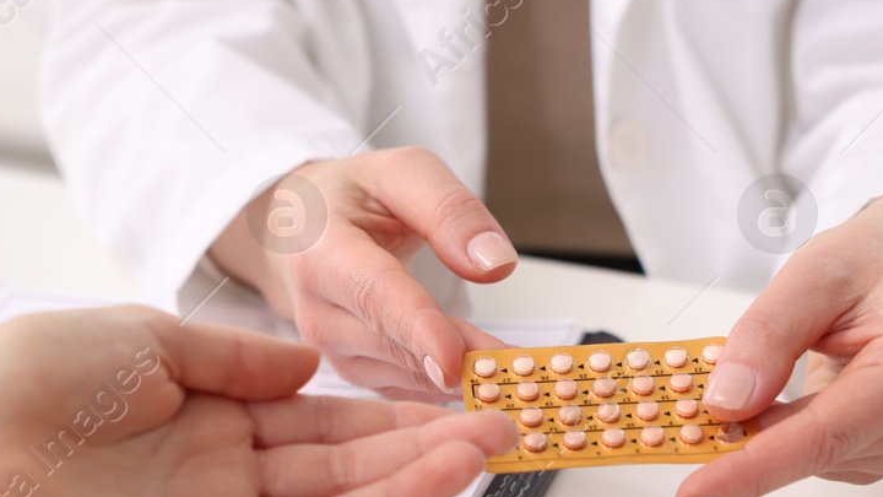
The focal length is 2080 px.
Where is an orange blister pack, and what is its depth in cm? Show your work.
Location: (602, 404)
Edges: (465, 398), (756, 425)
Apparent size = √((756 - 465)² + (425 - 398)²) = 292 px
Physical size ≈ 9.6 cm
Depth = focal length · physical size / apparent size = 2080 · 9.6 / 292 = 68.4 cm
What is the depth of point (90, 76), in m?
0.903
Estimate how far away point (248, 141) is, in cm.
83.5
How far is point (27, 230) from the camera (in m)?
0.925
